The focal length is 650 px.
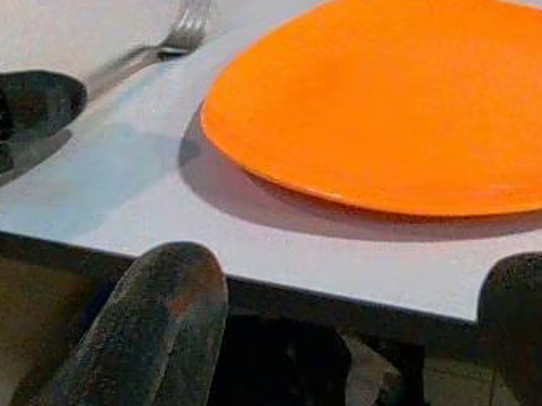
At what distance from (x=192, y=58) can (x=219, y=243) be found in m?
0.175

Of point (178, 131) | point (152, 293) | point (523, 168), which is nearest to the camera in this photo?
point (152, 293)

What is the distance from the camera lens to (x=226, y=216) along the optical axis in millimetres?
260

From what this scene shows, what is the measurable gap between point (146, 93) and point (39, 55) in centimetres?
9.7

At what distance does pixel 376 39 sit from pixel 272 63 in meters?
0.067

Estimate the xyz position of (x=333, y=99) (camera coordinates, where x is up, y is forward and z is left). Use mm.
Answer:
(51, 325, -31)

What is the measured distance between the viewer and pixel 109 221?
0.265m

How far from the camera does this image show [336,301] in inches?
8.59

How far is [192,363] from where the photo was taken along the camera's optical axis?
0.078 meters

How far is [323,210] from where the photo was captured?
0.839 ft

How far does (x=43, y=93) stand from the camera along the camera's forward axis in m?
0.286

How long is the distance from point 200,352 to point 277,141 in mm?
214

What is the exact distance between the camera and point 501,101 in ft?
1.005

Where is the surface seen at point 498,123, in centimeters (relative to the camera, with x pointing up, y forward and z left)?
(3.6, 29.0, -10.3)

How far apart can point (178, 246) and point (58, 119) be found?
0.725 ft

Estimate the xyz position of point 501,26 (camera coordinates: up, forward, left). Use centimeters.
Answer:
(10.0, 36.5, -13.1)

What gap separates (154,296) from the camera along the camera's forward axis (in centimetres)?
7.7

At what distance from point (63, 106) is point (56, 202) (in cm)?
4.6

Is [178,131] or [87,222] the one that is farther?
[178,131]

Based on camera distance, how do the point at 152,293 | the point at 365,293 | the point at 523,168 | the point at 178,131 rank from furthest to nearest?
the point at 178,131, the point at 523,168, the point at 365,293, the point at 152,293

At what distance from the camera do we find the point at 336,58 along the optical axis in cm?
35.9

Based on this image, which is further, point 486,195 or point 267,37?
point 267,37
